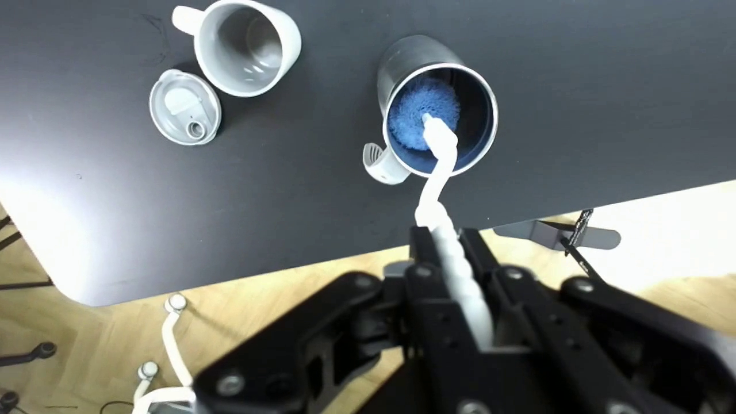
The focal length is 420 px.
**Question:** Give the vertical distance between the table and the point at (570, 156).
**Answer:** It's 0.000 m up.

